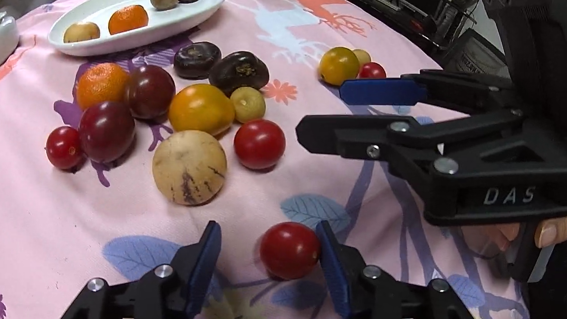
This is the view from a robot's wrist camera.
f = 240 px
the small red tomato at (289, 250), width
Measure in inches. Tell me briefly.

The small red tomato at (289, 250) is roughly 1.1 in across.

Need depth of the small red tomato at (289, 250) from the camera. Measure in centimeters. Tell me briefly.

Along the camera's viewing axis, the small red tomato at (289, 250) is 10.1 cm out.

